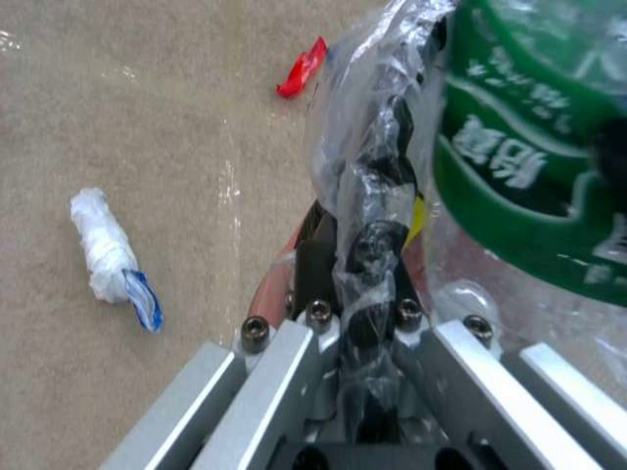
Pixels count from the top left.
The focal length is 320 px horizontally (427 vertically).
> What's nearer the camera in this picture, the spot at pixel (x=249, y=59) or the spot at pixel (x=153, y=93)?
spot at pixel (x=153, y=93)
> What's the camera depth reading for the spot at pixel (x=144, y=78), in inches?
24.8
> Tell me the distance between the camera and the spot at pixel (x=260, y=179). I need it in inches.
26.0
> Which is further off, the spot at pixel (x=147, y=333) or the spot at pixel (x=226, y=22)?
spot at pixel (x=226, y=22)
> What depth does the camera see the spot at pixel (x=248, y=143) at, in inches?
26.7
